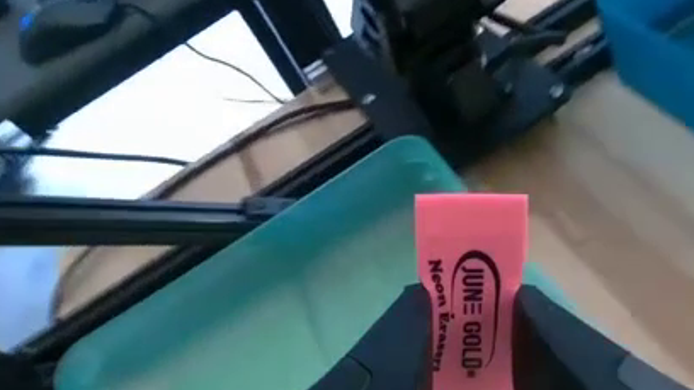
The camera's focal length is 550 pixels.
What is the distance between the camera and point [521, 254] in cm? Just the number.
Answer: 9.6
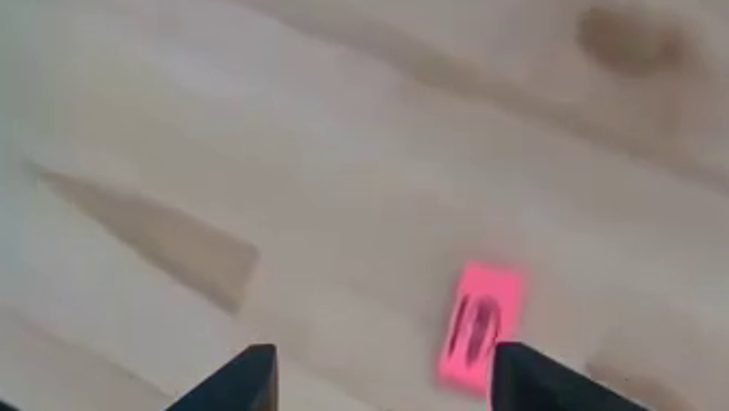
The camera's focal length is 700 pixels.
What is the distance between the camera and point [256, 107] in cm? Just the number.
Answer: 25.9
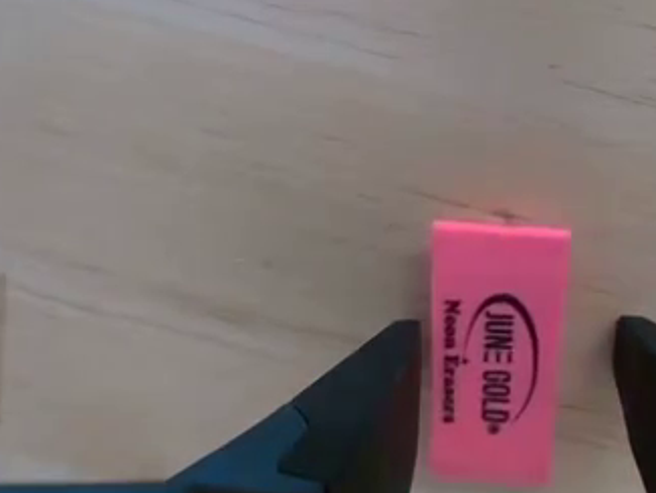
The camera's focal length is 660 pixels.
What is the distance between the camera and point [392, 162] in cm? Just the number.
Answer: 9.7
